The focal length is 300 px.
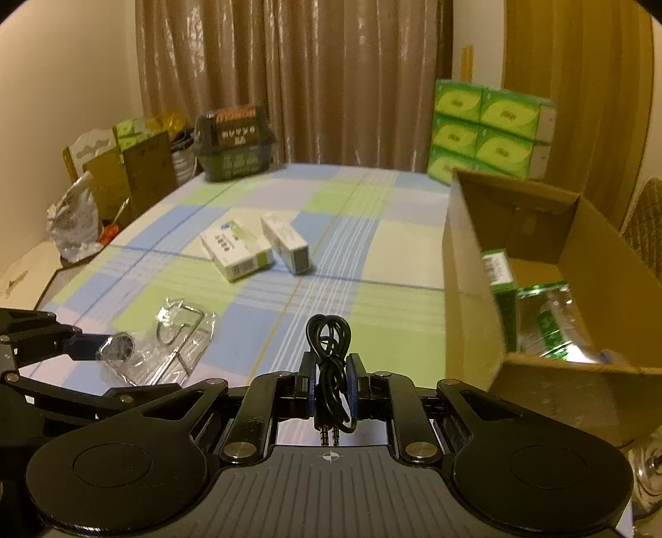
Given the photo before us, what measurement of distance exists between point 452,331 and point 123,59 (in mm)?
2286

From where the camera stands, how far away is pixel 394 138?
1.39 meters

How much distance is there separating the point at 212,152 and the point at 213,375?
539 millimetres

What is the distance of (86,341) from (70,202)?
3.711 feet

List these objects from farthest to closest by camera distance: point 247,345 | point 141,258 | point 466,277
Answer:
point 141,258 → point 247,345 → point 466,277

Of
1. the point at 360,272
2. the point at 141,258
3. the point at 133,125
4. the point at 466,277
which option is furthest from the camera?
the point at 133,125

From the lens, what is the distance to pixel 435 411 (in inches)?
3.28

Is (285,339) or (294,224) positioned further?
(294,224)

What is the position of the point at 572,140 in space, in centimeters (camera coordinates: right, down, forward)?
(60.7, -36.4, 52.7)

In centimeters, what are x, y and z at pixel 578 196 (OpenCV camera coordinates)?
(35.5, -12.8, 32.1)

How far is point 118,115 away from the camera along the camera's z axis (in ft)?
4.58

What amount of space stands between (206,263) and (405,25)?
1.41 meters

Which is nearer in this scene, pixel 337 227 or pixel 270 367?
pixel 270 367

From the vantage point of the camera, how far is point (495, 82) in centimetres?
55.9

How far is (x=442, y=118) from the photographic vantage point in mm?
578

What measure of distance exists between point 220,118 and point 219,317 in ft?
1.60

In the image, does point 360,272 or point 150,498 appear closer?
point 150,498

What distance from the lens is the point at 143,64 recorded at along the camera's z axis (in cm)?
128.1

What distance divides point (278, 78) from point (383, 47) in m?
0.53

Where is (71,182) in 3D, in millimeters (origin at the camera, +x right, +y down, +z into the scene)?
(-1209, -491, 1022)

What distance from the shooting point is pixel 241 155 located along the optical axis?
654 millimetres

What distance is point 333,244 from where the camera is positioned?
45.1 centimetres

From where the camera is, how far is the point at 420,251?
43.5 cm
